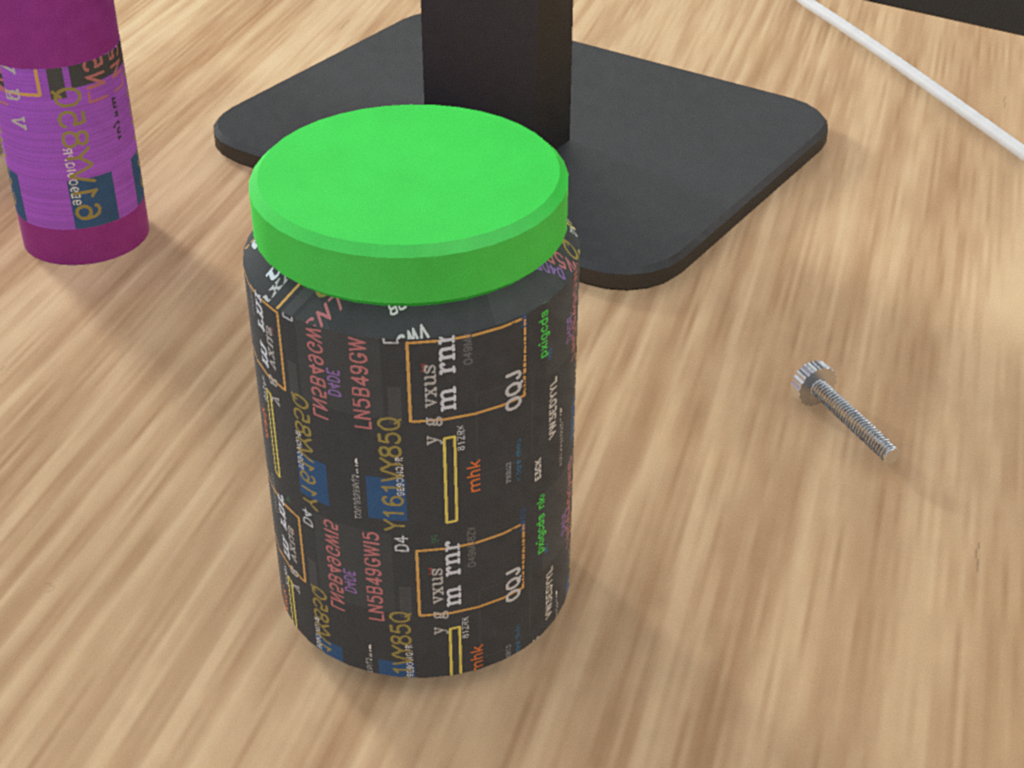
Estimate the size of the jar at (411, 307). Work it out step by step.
Physical size ≈ 14.1 cm
Endpoints: (411, 105), (411, 677)
Size in pixels = 677 - 105 = 572 px
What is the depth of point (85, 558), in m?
0.423
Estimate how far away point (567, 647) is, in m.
0.395
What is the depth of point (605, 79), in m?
0.665
